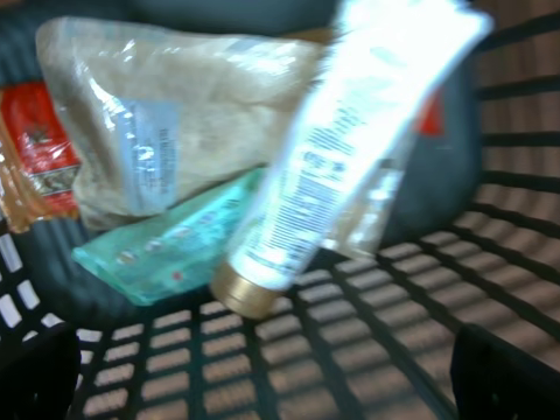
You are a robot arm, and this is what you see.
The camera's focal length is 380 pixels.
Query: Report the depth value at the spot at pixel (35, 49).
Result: approx. 24.7 cm
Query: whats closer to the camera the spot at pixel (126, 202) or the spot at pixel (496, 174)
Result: the spot at pixel (126, 202)
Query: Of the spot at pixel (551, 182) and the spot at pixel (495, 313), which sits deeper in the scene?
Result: the spot at pixel (551, 182)
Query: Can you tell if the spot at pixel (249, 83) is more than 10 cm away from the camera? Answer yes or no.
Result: yes
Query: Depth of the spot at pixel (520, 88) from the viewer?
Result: approx. 25.8 cm
